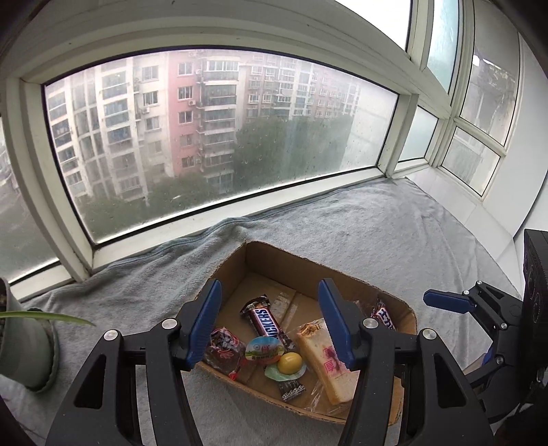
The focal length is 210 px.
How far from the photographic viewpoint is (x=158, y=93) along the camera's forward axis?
0.681ft

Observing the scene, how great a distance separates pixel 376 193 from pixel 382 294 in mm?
404

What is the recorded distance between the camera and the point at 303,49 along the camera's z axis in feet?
0.781

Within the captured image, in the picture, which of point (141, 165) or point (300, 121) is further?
point (300, 121)

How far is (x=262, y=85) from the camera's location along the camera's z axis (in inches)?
11.18

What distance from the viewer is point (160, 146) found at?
261mm

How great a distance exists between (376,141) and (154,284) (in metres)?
0.693

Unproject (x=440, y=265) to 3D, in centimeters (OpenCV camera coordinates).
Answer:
(39.1, 8.6, 35.9)

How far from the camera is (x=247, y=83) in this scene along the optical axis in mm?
268

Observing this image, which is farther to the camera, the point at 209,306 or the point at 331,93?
the point at 331,93

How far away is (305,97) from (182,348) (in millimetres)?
414

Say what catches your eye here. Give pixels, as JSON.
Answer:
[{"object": "large window", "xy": [219, 137]}]

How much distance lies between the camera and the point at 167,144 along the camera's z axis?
26.5cm

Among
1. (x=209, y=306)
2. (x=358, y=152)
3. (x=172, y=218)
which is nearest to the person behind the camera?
(x=209, y=306)

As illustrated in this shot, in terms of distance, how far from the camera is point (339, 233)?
404 millimetres

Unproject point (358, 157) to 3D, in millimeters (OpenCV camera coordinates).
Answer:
(266, -211, 568)

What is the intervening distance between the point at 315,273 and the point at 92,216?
0.348 meters

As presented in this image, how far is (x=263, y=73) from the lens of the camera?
26.8 centimetres
